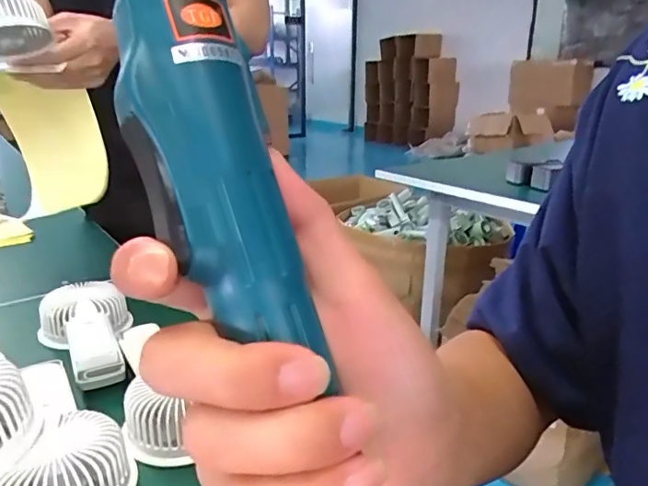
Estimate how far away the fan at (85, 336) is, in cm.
49.2
